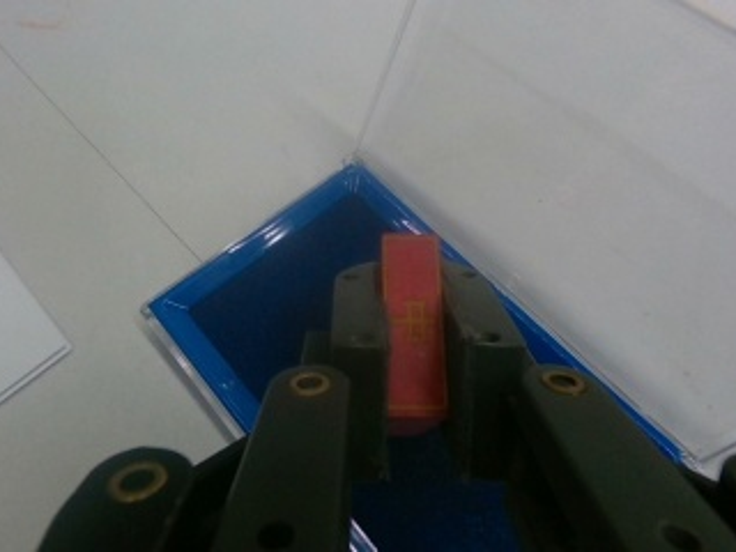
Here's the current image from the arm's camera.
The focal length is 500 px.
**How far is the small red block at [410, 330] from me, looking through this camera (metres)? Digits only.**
0.091

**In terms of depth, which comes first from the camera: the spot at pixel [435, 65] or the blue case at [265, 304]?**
blue case at [265, 304]

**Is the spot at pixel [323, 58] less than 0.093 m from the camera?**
No.

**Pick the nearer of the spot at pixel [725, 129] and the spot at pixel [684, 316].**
spot at pixel [684, 316]

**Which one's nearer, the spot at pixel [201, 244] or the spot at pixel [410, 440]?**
spot at pixel [410, 440]

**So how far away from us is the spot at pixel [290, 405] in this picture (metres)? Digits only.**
0.066

